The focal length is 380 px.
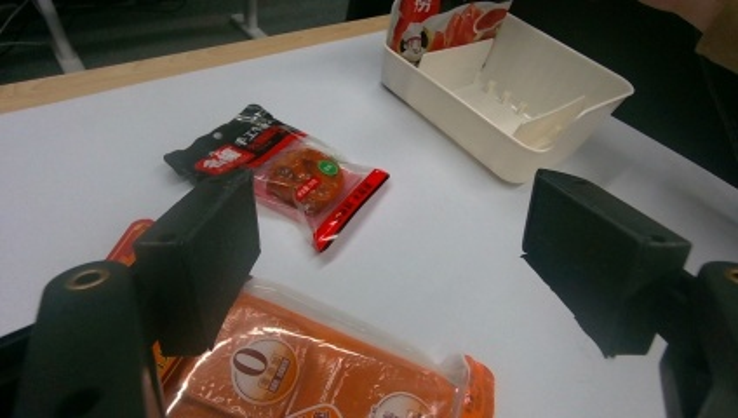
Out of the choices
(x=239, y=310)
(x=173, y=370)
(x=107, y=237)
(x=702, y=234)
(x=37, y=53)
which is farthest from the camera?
(x=37, y=53)

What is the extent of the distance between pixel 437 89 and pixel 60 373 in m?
0.38

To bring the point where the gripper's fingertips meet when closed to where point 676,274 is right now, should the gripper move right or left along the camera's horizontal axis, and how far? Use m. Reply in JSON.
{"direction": "right", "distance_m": 0.055}

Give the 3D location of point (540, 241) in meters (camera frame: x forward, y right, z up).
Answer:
(0.100, 0.045, -0.008)

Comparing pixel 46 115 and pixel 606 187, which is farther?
pixel 606 187

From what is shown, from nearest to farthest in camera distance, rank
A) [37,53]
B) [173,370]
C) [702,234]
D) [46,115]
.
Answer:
[173,370] → [46,115] → [702,234] → [37,53]

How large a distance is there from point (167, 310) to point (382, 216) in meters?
0.25

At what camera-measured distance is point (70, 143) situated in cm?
30.8

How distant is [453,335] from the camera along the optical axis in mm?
259

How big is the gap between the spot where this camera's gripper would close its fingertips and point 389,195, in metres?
0.23

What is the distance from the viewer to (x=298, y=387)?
0.20m

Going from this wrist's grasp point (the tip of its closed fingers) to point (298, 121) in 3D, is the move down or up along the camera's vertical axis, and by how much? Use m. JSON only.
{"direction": "up", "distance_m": 0.085}

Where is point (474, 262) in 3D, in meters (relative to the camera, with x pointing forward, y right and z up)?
(0.305, 0.085, -0.042)

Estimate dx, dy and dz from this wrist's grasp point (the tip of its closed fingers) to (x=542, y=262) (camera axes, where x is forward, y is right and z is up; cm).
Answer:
(-0.9, 4.1, -1.9)

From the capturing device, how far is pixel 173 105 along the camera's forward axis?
362 millimetres

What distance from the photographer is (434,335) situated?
256 millimetres

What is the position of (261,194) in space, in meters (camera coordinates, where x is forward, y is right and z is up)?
(0.297, -0.084, 0.012)

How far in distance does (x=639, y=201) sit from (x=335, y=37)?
0.44 metres

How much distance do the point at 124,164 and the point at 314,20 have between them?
6.513 ft

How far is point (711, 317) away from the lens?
0.06 meters

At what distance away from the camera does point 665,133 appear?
506mm

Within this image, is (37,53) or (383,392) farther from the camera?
(37,53)

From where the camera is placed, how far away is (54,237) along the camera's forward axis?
25.1cm

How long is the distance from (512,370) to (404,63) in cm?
30.6

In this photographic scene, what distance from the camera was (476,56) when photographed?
45.6 cm

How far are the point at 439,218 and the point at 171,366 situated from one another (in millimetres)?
225

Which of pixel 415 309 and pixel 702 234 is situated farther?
pixel 702 234
